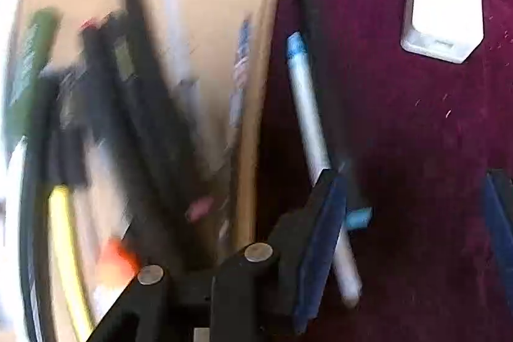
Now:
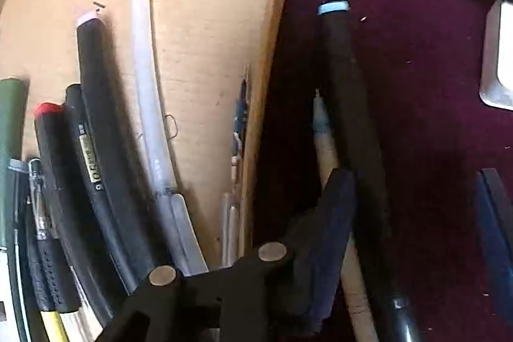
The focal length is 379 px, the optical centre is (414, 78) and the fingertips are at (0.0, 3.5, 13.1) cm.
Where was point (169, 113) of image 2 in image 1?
[187, 42]
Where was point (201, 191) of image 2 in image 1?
[209, 91]
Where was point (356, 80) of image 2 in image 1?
[321, 25]
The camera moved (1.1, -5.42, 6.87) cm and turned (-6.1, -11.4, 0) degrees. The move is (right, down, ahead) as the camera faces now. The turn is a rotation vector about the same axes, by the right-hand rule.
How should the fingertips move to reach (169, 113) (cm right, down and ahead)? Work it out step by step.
Match in image 1: (187, 42)
Lens distortion: too large to triangulate
Depth by eye ≈ 12.4 cm
Right of the camera ≈ -9.5 cm
Down from the camera ≈ 1.3 cm
From the fingertips = (right, down, depth) − fingertips = (-9.5, 1.3, 12.4) − (0.0, 3.5, 13.1) = (-9.5, -2.2, -0.7) cm
Is that point where the fingertips would close? no
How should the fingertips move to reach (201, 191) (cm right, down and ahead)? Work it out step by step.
Match in image 1: (209, 91)
Lens distortion: too large to triangulate
Depth by eye ≈ 11.7 cm
Right of the camera ≈ -7.7 cm
Down from the camera ≈ 4.1 cm
From the fingertips = (right, down, depth) − fingertips = (-7.7, 4.1, 11.7) − (0.0, 3.5, 13.1) = (-7.7, 0.6, -1.4) cm
Is that point where the fingertips would close? no
